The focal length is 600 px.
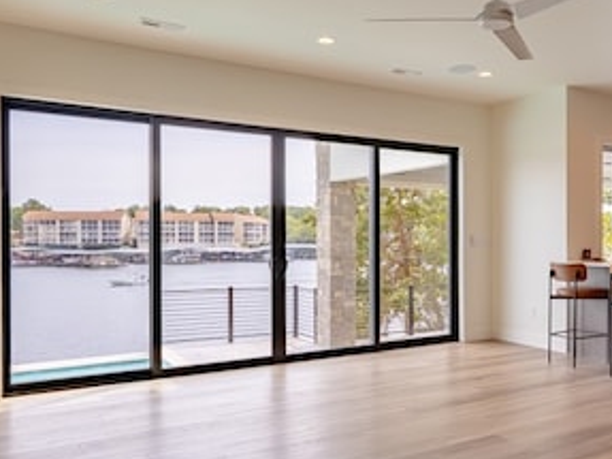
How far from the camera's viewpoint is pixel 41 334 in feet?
18.2

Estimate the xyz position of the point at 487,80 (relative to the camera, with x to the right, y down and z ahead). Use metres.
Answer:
(1.96, -1.60, 6.28)

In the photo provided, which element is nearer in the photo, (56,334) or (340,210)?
(56,334)

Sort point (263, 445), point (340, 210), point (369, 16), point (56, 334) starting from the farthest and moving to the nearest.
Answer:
point (340, 210)
point (56, 334)
point (369, 16)
point (263, 445)

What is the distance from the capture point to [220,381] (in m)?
5.56

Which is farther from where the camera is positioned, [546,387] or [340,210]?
[340,210]

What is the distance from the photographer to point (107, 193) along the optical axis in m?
5.66

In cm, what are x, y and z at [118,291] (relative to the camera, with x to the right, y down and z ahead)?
(-161, 56, 571)

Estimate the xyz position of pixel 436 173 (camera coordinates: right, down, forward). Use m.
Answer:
(1.64, -0.68, 7.33)

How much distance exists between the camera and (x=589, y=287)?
5893 mm

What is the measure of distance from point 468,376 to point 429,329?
1.83m

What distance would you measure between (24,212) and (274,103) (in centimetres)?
239

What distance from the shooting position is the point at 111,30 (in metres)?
5.24

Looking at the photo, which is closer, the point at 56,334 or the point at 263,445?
the point at 263,445

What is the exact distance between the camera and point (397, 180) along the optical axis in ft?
23.1

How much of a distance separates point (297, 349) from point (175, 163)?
222 centimetres

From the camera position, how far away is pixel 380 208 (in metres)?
6.81

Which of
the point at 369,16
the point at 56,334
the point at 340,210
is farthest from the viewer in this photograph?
the point at 340,210

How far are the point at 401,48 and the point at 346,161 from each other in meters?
1.72

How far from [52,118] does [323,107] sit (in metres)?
2.48

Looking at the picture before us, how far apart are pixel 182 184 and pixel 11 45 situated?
1.68 m

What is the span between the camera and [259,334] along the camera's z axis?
622 cm

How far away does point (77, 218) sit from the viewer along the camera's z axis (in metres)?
5.55
